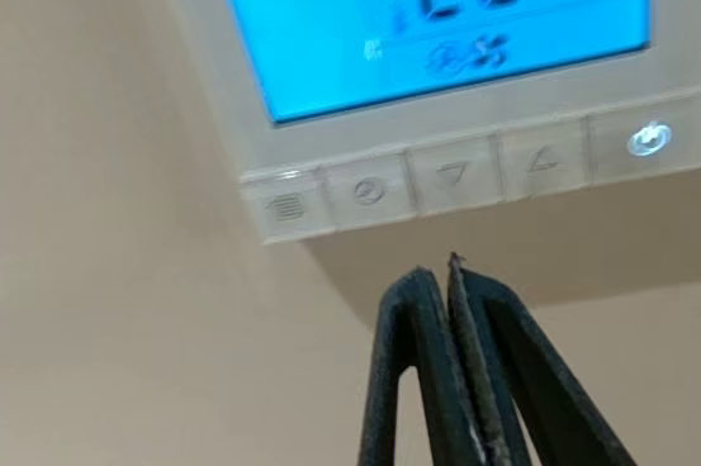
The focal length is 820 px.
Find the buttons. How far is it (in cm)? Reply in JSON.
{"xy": [455, 174], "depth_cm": 14.7}
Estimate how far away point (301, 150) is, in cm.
14.5
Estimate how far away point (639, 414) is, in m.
0.215
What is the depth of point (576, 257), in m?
0.180
